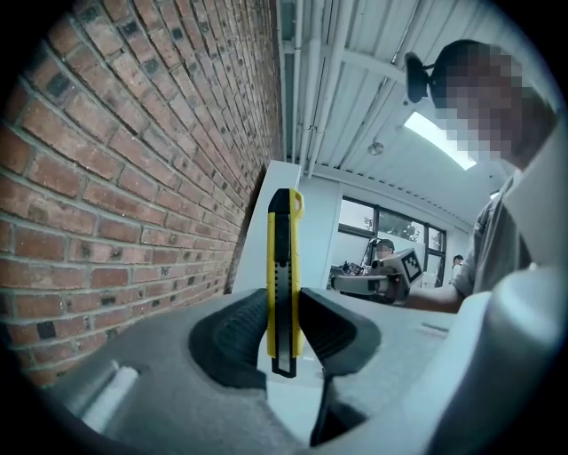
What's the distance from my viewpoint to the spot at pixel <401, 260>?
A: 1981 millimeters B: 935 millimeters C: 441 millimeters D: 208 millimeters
D
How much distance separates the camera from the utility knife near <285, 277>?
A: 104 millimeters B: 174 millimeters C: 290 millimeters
A
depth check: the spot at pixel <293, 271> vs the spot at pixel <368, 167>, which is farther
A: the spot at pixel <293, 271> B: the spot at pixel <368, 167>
B
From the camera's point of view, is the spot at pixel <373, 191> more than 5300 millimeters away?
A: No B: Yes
A
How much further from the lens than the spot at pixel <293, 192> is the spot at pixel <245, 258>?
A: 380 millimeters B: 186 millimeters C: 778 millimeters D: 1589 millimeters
C
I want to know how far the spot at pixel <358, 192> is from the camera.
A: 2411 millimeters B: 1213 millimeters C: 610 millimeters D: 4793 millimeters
A
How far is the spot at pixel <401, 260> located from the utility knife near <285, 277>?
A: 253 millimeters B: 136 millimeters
A
